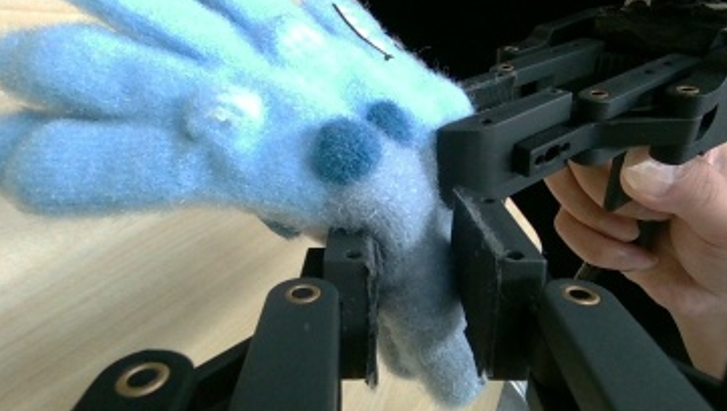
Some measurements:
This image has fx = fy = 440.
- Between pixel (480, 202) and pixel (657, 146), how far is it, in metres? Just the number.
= 0.069
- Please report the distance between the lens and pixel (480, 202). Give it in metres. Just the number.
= 0.091
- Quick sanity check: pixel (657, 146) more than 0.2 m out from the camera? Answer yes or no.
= no
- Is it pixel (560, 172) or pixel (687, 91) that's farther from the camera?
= pixel (560, 172)
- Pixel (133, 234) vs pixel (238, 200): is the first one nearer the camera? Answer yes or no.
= no
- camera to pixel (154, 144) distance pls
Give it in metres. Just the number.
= 0.077
